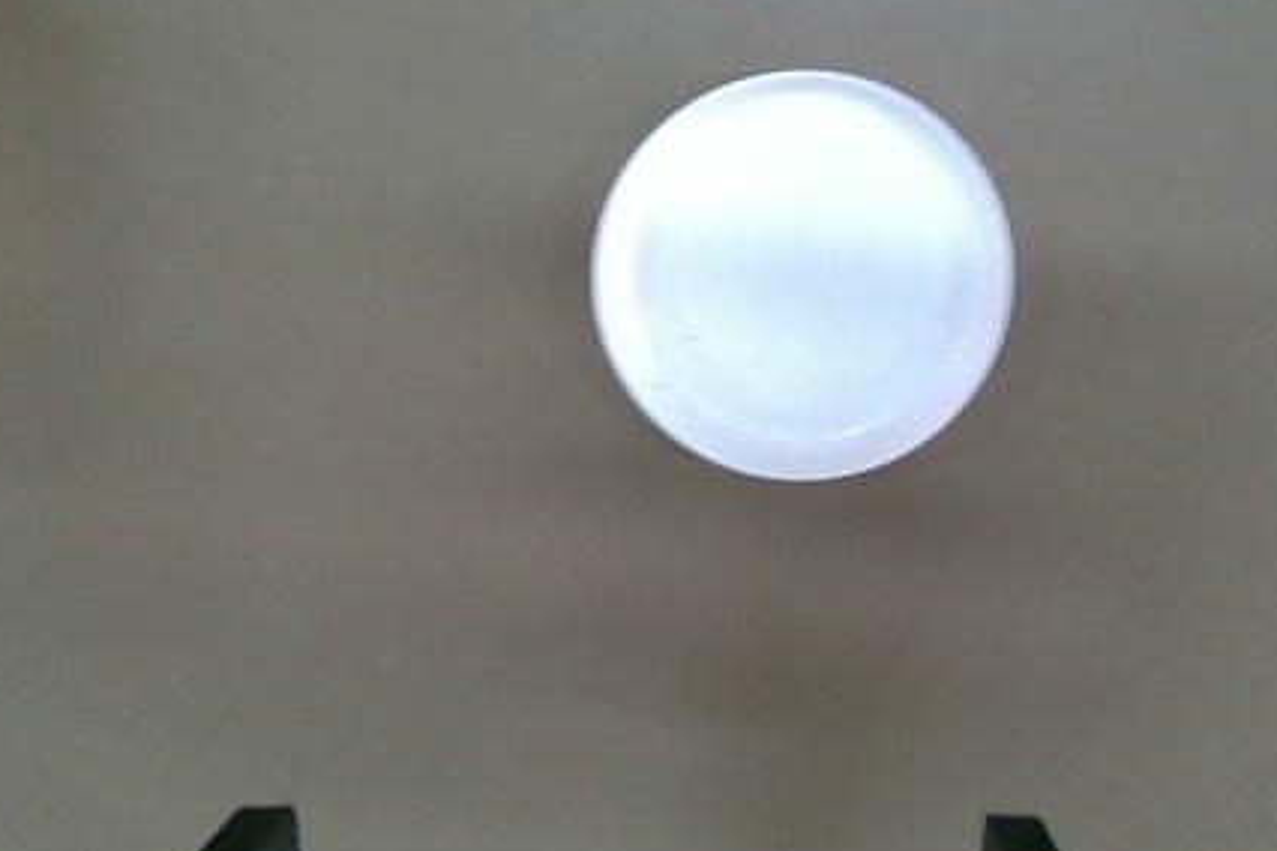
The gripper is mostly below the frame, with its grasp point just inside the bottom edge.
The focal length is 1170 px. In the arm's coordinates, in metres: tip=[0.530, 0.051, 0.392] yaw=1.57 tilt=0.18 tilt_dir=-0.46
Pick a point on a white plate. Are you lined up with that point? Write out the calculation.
White plate: pixel (804, 277)
Spot straight below the gripper: (766, 317)
Offset right in the image ~ 0.018 m
Offset up in the image ~ 0.018 m
Image right, in the arm's axes = (cos(yaw), sin(yaw)) = (cos(1.57), sin(1.57)) = (0.001, 1.000)
Image up, in the arm's axes = (-sin(yaw), cos(yaw)) = (-1.000, 0.001)
Move = offset right * image right + offset up * image up = 0.018 * (0.001, 1.000) + 0.018 * (-1.000, 0.001) = (-0.018, 0.018) m
Target = tip + move = (0.530, 0.051) + (-0.018, 0.018) = (0.512, 0.069) m
Distance to move = sqrt((-0.018)**2 + 0.018**2) = 0.025 m
Lined up (within 0.02 m)? 0.025 >= 0.02, so no
